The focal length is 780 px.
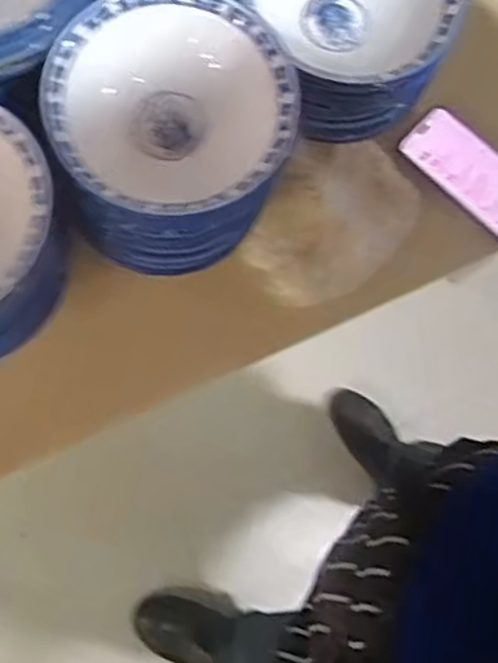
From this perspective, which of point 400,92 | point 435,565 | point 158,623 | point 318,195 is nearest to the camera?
point 435,565

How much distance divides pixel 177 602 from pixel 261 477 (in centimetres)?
27.4

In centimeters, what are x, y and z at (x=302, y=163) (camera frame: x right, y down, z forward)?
(5.4, -17.3, 78.6)

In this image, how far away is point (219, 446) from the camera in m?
1.573

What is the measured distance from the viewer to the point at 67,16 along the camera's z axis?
1.944 feet

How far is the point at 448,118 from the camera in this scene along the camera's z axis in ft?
2.896

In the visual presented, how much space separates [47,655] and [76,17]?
123.4cm

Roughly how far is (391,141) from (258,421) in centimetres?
83.8

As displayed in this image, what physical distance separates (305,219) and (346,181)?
0.058 meters

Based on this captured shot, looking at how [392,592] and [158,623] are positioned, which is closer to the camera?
[392,592]

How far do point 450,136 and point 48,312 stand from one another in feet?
1.589

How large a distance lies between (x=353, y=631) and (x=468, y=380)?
0.981 m

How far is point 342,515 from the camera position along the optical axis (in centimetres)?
156.2

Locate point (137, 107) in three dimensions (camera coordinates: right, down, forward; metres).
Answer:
(-0.093, -0.191, 0.636)

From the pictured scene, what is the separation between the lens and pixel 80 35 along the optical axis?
58.6 centimetres

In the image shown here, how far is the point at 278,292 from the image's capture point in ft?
2.638

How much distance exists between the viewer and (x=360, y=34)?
0.731 m

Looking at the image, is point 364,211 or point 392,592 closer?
point 392,592

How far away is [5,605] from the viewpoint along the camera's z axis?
57.51 inches

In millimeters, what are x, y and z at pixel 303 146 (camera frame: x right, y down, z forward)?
(55, -190, 786)

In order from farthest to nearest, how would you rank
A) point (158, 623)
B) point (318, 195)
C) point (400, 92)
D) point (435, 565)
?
point (158, 623), point (318, 195), point (400, 92), point (435, 565)

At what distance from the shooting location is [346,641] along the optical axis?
0.614m

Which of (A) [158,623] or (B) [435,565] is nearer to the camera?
(B) [435,565]
